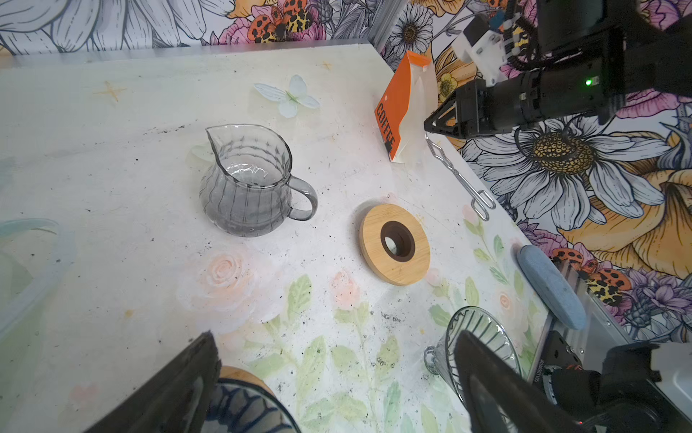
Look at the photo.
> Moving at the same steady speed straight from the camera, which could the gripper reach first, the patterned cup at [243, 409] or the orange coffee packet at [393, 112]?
the patterned cup
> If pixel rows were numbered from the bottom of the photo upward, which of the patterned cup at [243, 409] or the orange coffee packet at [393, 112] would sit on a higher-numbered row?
the orange coffee packet
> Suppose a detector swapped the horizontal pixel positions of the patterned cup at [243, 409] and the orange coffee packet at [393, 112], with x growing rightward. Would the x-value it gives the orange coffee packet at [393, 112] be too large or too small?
too small
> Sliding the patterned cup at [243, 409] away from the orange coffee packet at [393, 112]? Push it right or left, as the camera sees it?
left
